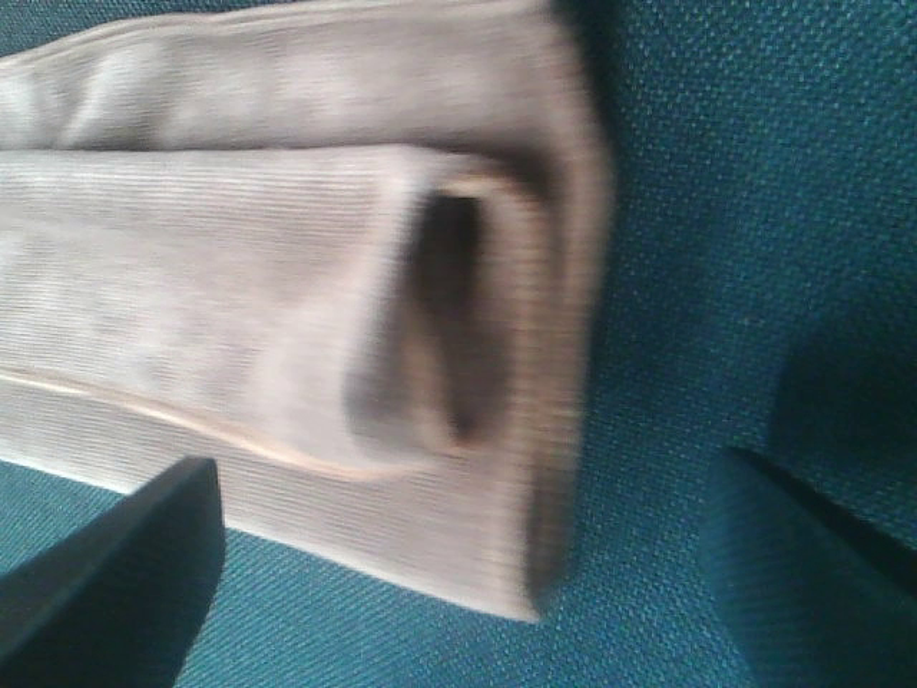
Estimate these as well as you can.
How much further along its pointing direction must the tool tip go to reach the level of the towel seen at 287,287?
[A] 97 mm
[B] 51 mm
B
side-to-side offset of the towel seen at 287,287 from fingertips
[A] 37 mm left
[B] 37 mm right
A
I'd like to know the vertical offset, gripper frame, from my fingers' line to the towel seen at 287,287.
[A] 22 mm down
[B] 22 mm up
B
